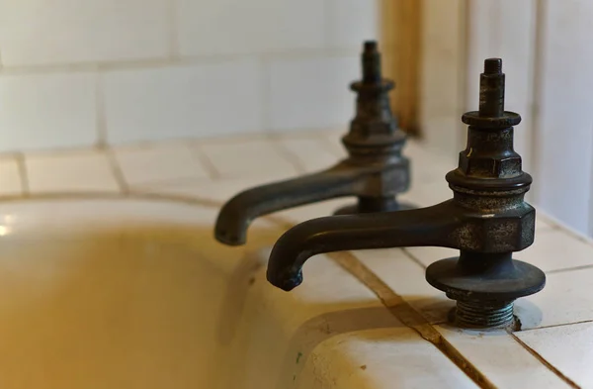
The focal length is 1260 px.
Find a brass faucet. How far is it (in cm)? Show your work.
Position in the image: (449, 223)
Edge pixels: (277, 286), (528, 189)
Size in pixels = sqrt((528 - 277)^2 + (286 - 189)^2) = 269 px
Real size: about 10.0 cm
Distance from the camera = focal length * real size / size in pixels = 1260 * 10.0 / 269 = 46.8 cm
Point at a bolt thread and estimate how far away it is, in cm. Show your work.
Position in the image: (483, 314)
Edge pixels: (456, 314), (512, 313)
Size in pixels = sqrt((512 - 456)^2 + (314 - 313)^2) = 56 px
Real size: about 2.1 cm
Distance from the camera = focal length * real size / size in pixels = 1260 * 2.1 / 56 = 47.2 cm
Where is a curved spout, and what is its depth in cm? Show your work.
Position in the image: (360, 238)
Edge pixels: (271, 257), (459, 218)
Size in pixels = sqrt((459 - 271)^2 + (257 - 218)^2) = 192 px
Real size: about 7.1 cm
Distance from the camera = focal length * real size / size in pixels = 1260 * 7.1 / 192 = 46.6 cm
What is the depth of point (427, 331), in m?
0.477
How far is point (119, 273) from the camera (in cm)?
63.5
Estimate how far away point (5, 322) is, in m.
0.628
